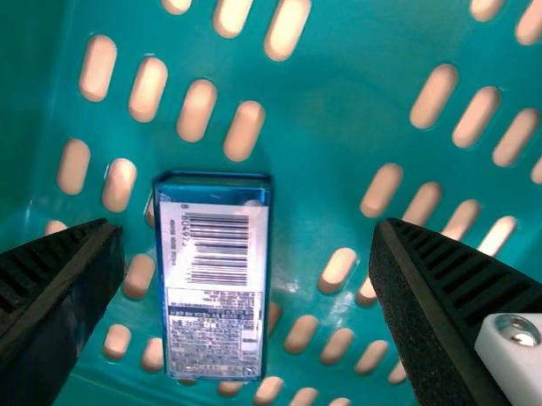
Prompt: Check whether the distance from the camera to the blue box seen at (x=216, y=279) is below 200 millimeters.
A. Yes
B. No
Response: A

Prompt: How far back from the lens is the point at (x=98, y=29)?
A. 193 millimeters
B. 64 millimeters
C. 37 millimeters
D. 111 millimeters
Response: D

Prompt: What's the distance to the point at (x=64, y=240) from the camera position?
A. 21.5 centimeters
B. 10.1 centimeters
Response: B

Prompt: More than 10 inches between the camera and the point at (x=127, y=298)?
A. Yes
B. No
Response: B

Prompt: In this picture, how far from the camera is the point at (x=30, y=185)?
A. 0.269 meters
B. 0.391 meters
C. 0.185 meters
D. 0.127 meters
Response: D

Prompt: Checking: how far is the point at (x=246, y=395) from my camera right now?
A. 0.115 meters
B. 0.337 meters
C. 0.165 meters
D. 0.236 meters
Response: C

